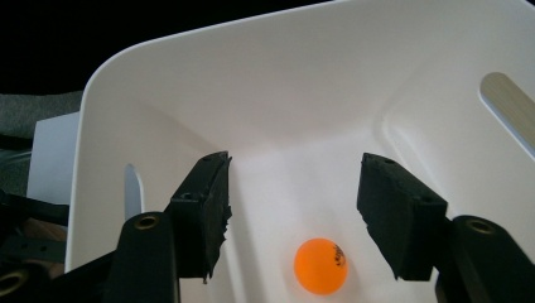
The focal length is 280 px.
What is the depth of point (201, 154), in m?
0.254
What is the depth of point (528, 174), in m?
0.186
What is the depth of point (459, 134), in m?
0.226
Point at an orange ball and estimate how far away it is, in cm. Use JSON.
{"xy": [321, 265], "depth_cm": 21.5}
